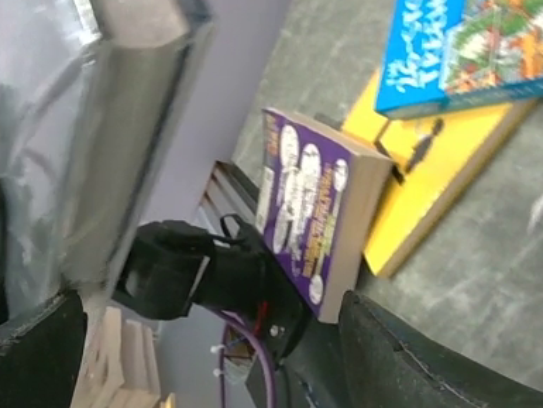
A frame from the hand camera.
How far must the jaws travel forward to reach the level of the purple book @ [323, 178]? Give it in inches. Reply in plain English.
For the fingertips to be even with the purple book @ [323, 178], the arm must advance 9.0in.
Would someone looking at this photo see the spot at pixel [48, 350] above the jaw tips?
No.
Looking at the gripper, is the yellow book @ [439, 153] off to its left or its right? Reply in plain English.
Measured against the claw, the yellow book @ [439, 153] lies right.
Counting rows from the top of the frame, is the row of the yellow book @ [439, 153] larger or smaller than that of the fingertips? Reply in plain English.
The row number is smaller for the yellow book @ [439, 153].
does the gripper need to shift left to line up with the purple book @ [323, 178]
no
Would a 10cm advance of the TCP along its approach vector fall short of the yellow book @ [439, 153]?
yes
